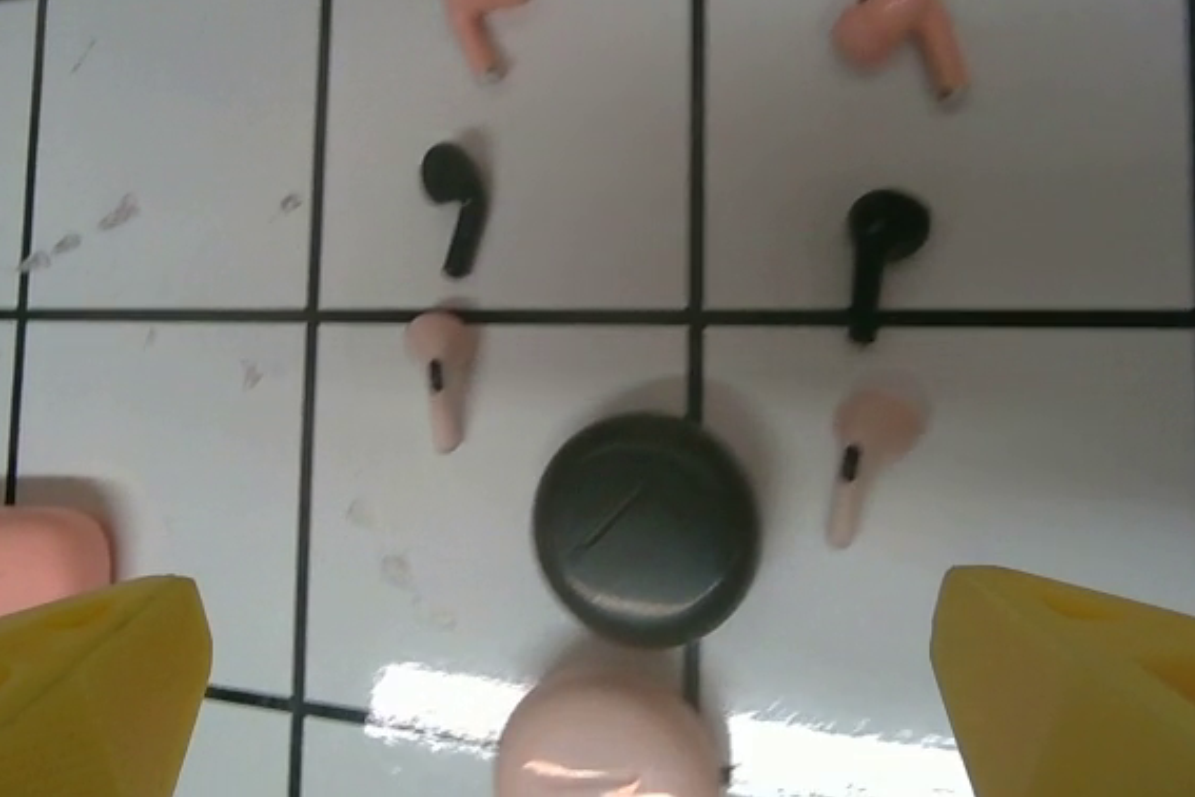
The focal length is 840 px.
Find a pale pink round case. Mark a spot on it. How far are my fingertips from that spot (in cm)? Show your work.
Where the fingertips would meet: pixel (567, 615), depth ≈ 9.3 cm
Pale pink round case: pixel (608, 751), depth ≈ 17.3 cm
Ahead = object depth - fingertip depth = 17.3 - 9.3 = 8.0 cm
Right of the fingertips ≈ 1.0 cm
Down from the fingertips ≈ 5.8 cm
Total distance = √(ahead² + right² + down²) = √(8.0² + 1.0² + 5.8²) = 9.9 cm
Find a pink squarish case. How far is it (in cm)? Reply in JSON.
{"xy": [9, 564], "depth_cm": 21.8}
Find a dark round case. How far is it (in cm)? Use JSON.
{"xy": [643, 526], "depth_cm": 17.3}
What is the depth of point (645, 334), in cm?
19.3
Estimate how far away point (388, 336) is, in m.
0.212
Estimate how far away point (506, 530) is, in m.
0.199
